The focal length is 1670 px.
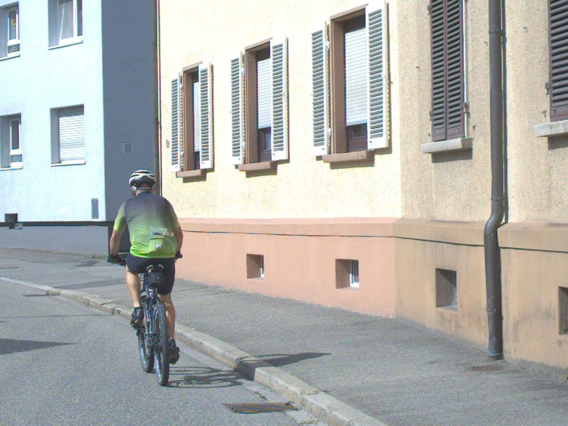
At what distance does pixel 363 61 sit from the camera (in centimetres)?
1899

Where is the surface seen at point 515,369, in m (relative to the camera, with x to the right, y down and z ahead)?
(1.79, 1.20, 13.03)

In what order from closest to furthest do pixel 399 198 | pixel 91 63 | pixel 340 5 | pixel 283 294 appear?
pixel 399 198
pixel 340 5
pixel 283 294
pixel 91 63

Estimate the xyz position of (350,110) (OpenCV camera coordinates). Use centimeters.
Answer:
(75, -116, 1908)

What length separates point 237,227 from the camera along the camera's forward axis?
23407mm

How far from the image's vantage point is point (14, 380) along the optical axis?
45.1 feet

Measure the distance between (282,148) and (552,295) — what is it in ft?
33.6

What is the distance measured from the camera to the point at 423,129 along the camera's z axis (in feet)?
55.0

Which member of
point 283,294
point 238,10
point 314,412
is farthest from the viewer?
point 238,10

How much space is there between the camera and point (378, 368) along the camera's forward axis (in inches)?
538

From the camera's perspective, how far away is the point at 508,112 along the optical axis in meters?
13.4

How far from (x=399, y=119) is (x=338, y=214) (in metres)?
2.46

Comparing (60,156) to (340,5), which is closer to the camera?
(340,5)

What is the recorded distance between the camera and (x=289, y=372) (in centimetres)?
1368

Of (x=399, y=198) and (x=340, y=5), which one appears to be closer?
(x=399, y=198)

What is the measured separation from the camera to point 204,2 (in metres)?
25.4

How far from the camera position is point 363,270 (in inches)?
744

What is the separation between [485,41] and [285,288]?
7480mm

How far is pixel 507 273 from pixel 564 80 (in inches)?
72.9

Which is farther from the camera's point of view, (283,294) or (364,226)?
(283,294)

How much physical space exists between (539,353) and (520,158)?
1628mm

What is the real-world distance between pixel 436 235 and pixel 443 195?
1.25 ft

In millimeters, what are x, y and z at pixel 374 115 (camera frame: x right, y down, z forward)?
(1003, -1070, 18620)
